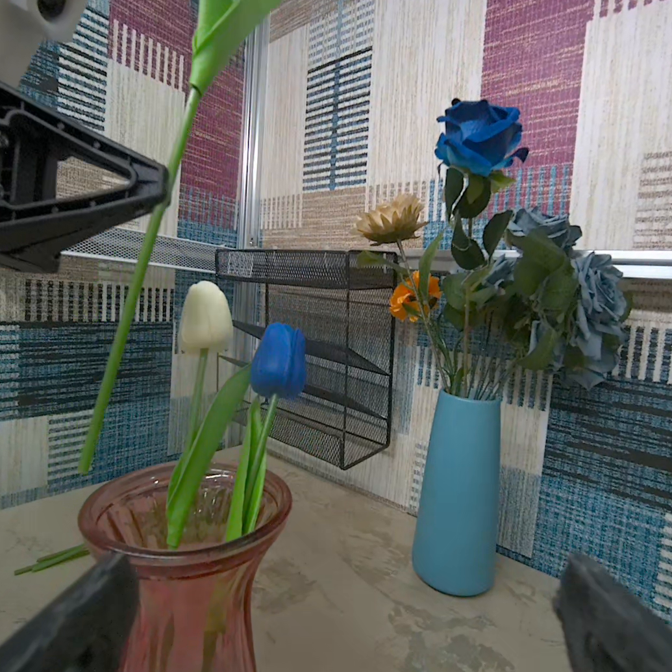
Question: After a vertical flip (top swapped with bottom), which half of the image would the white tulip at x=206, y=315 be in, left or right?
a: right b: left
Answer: b

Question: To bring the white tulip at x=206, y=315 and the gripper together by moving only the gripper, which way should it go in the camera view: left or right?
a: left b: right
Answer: a

